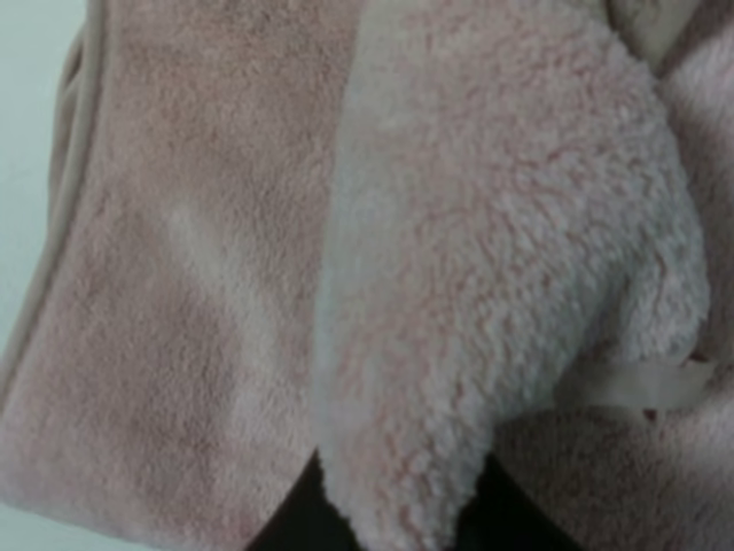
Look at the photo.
Work out how far the spot at pixel (23, 31) is from the camera's viewpoint. Roughly is fine.
=> 20 centimetres
Depth reading at the spot at pixel (279, 160)? Roughly is fine.
=> 17 centimetres
Is the spot at pixel (294, 173) more distant from the camera than 30 centimetres? (Y/N)
=> N
What is the true 3D distance from the spot at pixel (170, 152) to the spot at pixel (294, 173)? Roughly is fine.
=> 3 centimetres
Can you estimate how far the spot at pixel (284, 335) is from the spot at pixel (343, 60)? Roughly is fine.
=> 7 centimetres
Please estimate how far the spot at pixel (23, 31) lies from the spot at pixel (110, 346). Roughly is fine.
=> 10 centimetres
